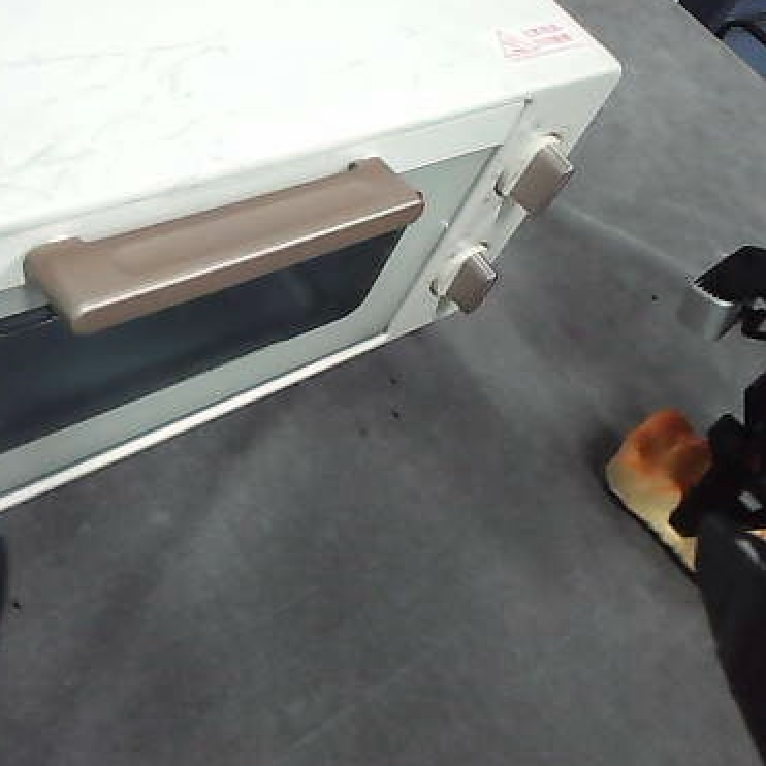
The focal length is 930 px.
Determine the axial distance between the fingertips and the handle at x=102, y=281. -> 14.1 cm.
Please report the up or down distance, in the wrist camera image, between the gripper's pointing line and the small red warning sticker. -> 4.4 cm up.
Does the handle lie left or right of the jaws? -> Left.
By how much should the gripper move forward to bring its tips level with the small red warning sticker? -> 30.5 cm.
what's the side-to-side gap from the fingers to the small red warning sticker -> 7.1 cm to the right.
